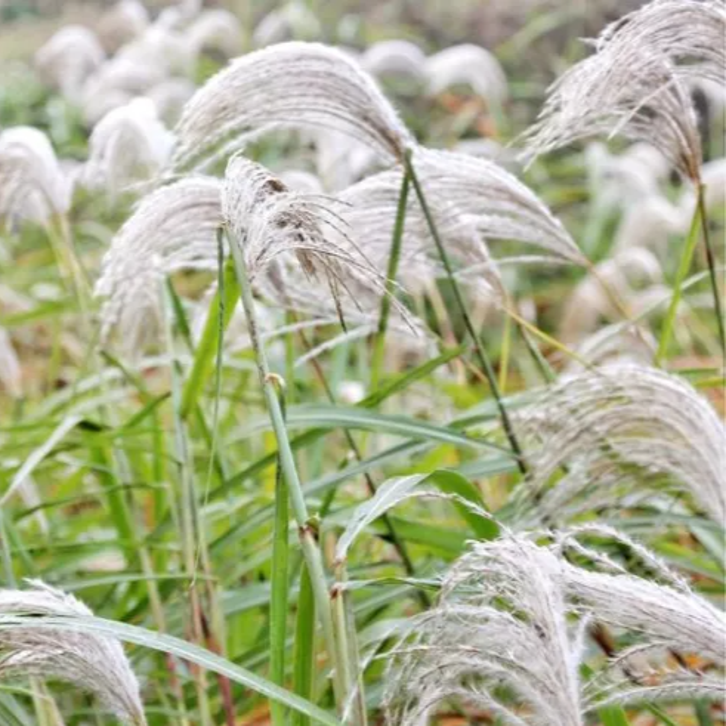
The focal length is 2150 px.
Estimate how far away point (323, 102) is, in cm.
242.5
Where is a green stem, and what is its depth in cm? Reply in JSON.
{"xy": [293, 478], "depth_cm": 212.9}
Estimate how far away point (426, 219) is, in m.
2.672
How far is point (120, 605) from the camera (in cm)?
297.9
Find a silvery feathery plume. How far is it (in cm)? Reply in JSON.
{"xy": [289, 102], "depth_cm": 240.3}
